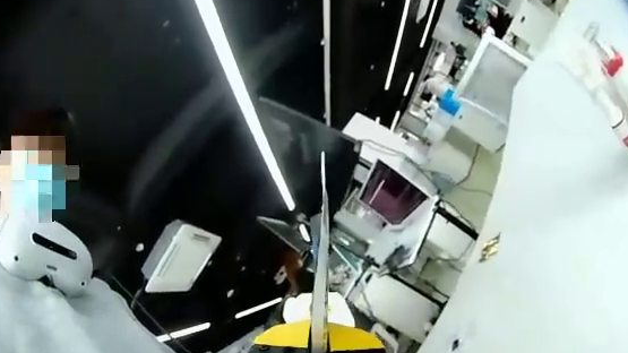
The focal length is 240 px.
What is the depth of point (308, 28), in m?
2.319
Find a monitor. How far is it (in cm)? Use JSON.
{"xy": [395, 194], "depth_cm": 84.0}
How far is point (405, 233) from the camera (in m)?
0.854
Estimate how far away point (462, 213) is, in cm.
266.6
